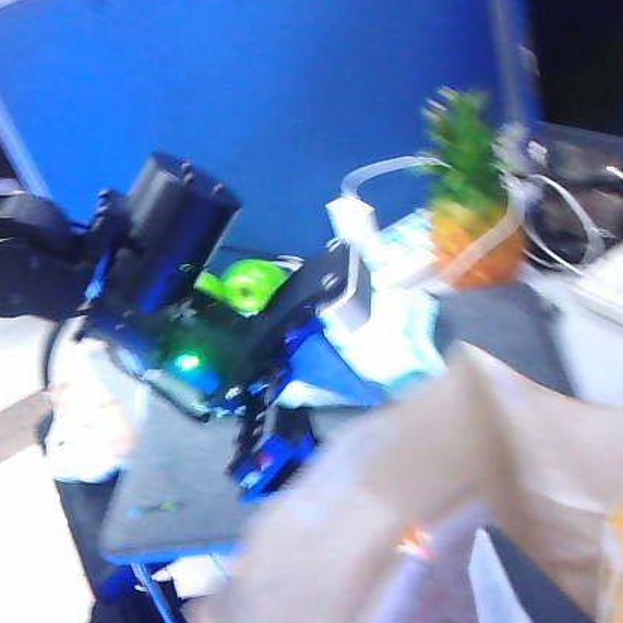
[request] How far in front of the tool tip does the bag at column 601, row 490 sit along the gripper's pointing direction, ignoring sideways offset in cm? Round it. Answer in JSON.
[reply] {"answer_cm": 11}
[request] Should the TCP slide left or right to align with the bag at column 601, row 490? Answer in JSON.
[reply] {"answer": "right"}
